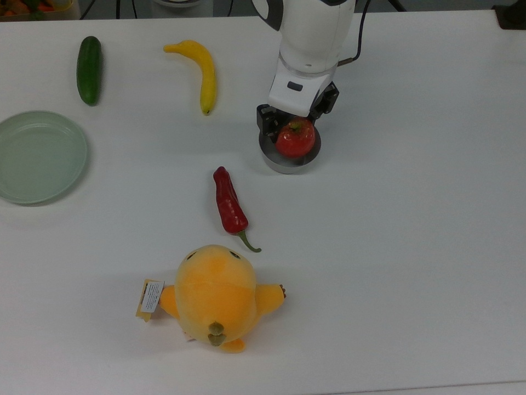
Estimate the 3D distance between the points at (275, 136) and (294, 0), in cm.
30.3
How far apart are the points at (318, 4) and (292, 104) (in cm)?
14.8
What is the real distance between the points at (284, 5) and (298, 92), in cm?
12.0
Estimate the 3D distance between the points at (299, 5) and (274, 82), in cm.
12.6
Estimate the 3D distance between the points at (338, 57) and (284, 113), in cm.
15.4
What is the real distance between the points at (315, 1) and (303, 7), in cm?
1.9
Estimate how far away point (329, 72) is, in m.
0.70
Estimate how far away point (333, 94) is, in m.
0.82
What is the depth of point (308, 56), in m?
0.66
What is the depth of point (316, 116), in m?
0.87
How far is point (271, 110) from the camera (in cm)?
80.6
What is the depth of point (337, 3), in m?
0.59
